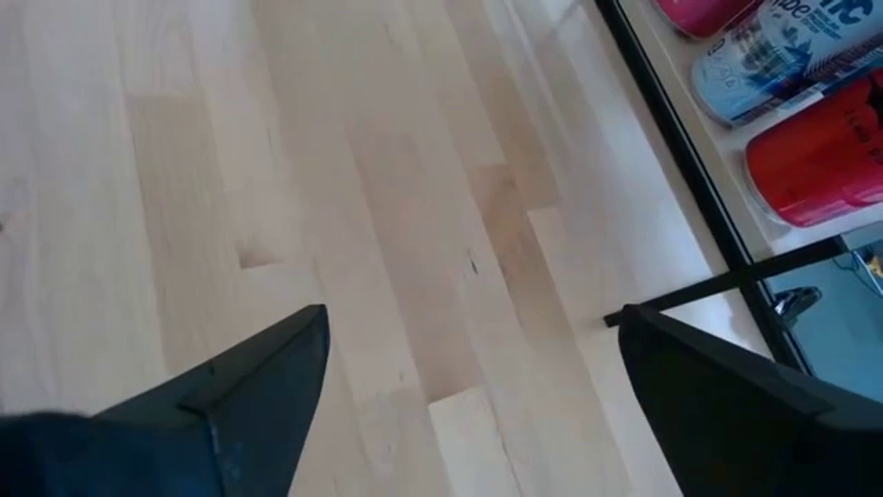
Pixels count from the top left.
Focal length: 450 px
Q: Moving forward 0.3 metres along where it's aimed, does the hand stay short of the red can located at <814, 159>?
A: No
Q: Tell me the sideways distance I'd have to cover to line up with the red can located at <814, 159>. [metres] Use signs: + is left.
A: -0.195
